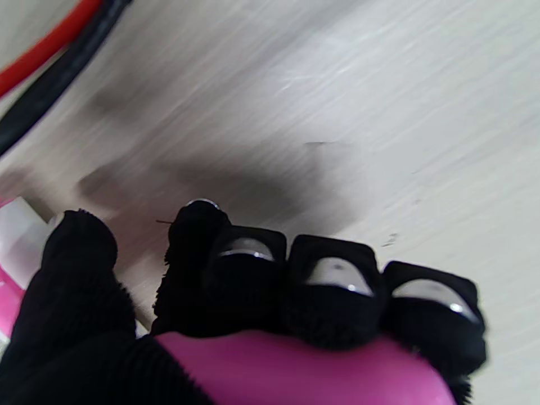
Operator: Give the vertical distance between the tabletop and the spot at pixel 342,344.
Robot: 0.085 meters
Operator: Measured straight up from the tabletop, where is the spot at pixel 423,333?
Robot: 0.082 meters
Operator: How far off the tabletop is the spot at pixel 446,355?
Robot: 0.086 meters
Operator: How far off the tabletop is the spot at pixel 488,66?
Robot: 0.000 meters
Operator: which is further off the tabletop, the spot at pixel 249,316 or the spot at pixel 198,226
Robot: The spot at pixel 249,316
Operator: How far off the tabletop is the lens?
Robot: 0.127 meters
